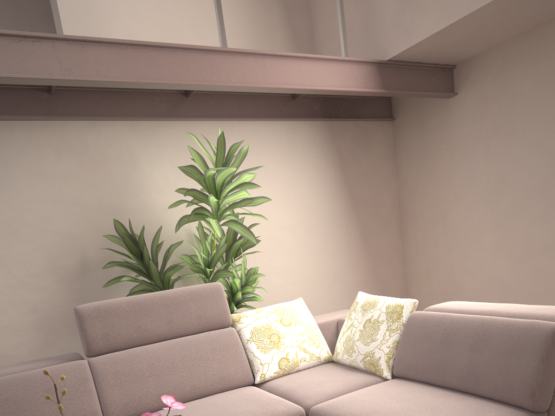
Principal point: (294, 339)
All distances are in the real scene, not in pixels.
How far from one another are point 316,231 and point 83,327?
2.25 metres

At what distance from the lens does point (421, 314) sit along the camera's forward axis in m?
2.43

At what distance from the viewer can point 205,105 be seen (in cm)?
349

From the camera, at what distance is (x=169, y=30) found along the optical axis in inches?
135

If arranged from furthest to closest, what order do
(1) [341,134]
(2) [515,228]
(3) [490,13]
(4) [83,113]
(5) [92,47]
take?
(1) [341,134], (2) [515,228], (4) [83,113], (3) [490,13], (5) [92,47]

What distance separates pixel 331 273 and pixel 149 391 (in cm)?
224

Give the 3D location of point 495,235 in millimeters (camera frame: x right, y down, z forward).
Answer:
(1520, -786, 3715)

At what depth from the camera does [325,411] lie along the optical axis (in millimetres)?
2153

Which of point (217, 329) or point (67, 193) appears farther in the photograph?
point (67, 193)

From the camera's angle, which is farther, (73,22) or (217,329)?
(73,22)

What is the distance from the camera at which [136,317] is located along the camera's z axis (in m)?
2.51

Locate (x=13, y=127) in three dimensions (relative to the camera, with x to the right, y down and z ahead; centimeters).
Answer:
(-167, -126, 293)

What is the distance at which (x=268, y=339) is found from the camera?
2730mm

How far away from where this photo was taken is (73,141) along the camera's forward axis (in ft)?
10.2

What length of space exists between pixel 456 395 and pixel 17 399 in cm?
191

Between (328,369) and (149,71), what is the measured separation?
6.12ft

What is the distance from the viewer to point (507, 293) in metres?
3.73

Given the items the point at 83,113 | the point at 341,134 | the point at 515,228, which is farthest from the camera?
the point at 341,134

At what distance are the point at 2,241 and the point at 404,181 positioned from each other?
3.19 m

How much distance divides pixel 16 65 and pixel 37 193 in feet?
2.82

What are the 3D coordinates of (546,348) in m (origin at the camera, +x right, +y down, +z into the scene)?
(0.94, 0.04, 1.84)

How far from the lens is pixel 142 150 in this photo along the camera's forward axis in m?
3.32

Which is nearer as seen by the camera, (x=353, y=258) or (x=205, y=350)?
(x=205, y=350)
